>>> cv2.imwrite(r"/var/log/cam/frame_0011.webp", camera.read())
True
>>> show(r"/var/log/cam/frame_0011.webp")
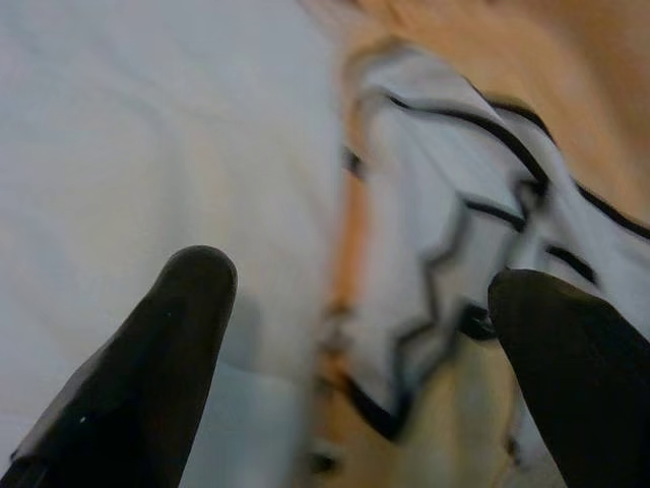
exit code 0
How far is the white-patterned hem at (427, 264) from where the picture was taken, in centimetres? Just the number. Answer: 14.7
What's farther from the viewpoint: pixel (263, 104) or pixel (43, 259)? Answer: pixel (263, 104)
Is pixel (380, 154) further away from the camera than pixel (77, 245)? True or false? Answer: True.
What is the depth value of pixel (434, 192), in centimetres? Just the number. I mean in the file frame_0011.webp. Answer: 15.7
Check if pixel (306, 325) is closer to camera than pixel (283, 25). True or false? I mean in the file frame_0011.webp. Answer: True.
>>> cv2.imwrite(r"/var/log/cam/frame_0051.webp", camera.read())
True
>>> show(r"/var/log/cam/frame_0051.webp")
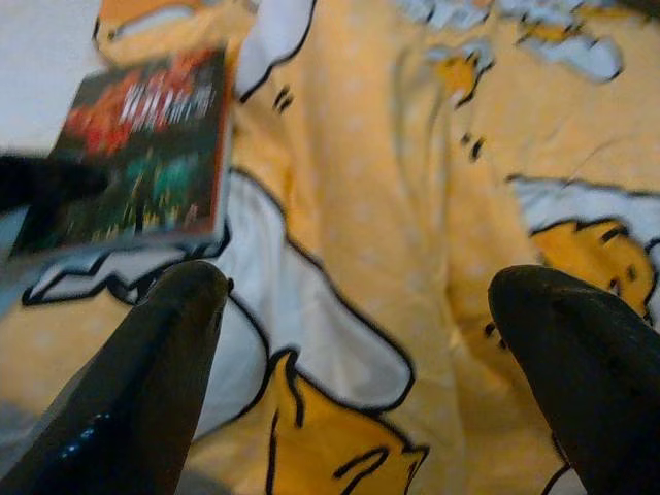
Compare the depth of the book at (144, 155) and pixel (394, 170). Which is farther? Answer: book at (144, 155)
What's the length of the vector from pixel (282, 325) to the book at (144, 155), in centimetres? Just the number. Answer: 16.4
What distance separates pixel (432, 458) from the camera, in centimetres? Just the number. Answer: 29.6
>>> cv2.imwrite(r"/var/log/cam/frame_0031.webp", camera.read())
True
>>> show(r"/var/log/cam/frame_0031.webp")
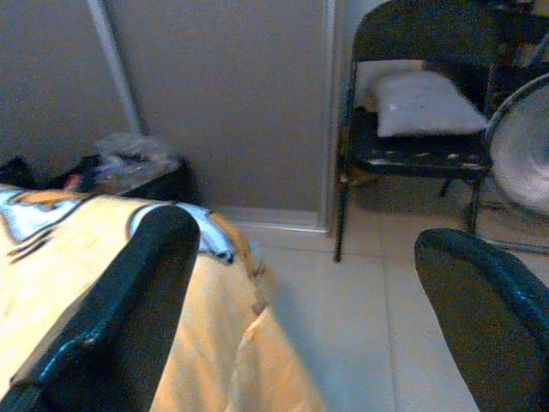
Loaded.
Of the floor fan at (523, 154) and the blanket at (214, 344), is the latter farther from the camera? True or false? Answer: False.
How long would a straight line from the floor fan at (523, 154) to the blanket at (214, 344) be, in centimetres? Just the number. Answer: 108.8
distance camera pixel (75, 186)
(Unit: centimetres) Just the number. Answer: 100.2
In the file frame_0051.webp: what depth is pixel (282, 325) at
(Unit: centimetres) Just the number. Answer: 25.9
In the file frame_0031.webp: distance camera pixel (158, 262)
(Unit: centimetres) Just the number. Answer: 7.4
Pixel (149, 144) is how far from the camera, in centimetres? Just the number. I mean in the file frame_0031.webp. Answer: 105.7
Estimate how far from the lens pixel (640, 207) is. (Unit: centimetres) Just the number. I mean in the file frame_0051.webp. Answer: 33.7
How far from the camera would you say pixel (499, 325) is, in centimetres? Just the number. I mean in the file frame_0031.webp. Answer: 6.9
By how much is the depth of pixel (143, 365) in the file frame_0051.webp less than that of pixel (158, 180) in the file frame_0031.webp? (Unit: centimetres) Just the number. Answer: 92.4
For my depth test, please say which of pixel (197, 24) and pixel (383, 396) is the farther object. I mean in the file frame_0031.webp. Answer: pixel (197, 24)
